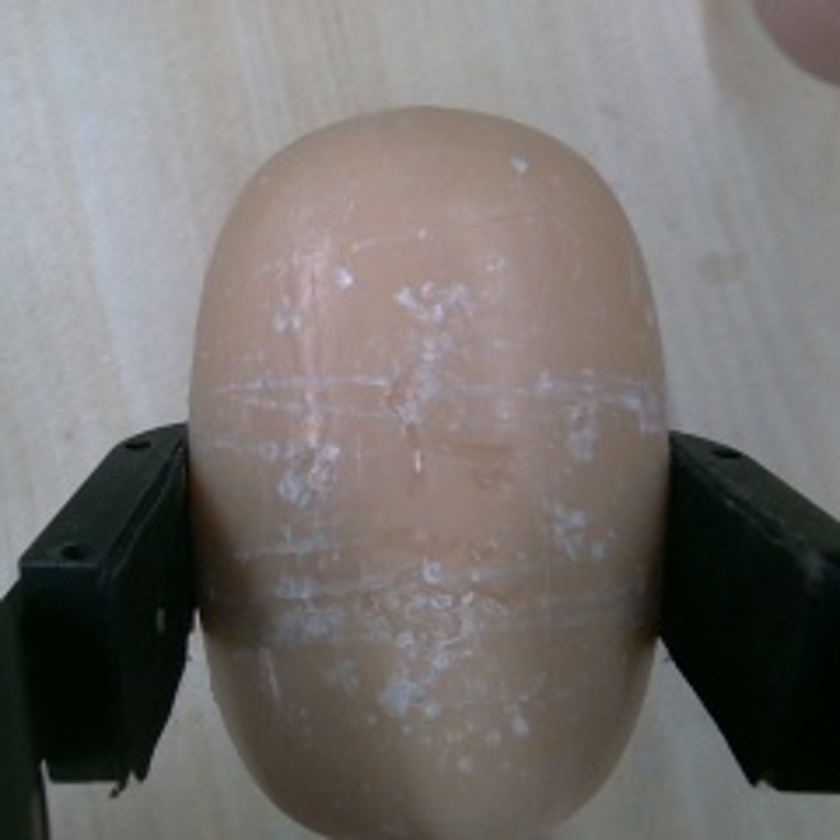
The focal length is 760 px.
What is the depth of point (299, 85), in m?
0.135
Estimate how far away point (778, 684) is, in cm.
6.6
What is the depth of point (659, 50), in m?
0.133
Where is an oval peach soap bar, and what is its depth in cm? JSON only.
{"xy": [432, 383], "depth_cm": 6.8}
